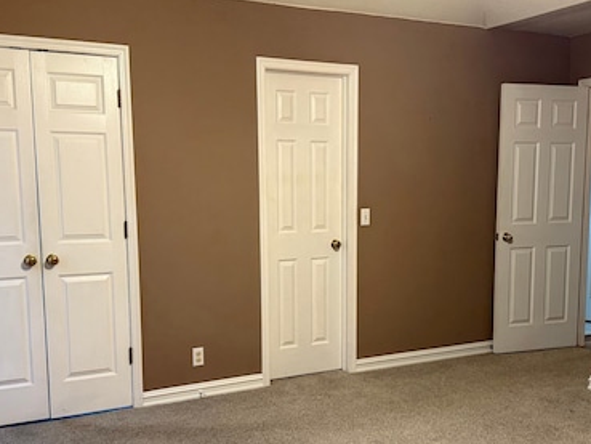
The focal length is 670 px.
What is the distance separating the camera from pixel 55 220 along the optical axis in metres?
3.68

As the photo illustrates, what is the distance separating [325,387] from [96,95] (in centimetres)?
222

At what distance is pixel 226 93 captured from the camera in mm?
4075

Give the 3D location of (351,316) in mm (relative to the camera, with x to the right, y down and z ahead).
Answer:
(386, 651, 4574)

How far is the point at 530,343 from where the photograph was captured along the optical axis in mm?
5110

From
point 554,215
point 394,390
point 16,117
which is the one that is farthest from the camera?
point 554,215

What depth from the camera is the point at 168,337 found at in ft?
13.1

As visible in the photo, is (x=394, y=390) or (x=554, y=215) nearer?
(x=394, y=390)

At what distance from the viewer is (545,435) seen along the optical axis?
11.2 feet

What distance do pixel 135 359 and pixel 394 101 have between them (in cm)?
239

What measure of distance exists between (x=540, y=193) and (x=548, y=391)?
1620 millimetres

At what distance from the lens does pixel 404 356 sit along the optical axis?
4.78 metres

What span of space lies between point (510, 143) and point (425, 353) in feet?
5.45

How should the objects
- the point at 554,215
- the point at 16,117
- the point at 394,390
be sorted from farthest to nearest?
the point at 554,215, the point at 394,390, the point at 16,117

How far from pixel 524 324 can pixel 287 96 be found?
99.0 inches

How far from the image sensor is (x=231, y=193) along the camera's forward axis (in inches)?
162

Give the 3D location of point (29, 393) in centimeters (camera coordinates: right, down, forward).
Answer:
(-146, 94, 367)

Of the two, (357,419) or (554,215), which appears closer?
(357,419)

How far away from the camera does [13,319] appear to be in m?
3.62

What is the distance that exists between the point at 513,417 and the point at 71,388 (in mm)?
2499

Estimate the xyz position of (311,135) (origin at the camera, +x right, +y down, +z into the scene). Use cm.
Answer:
(11, -56, 445)

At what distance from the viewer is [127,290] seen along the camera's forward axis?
12.7ft

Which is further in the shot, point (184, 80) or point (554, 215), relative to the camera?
point (554, 215)
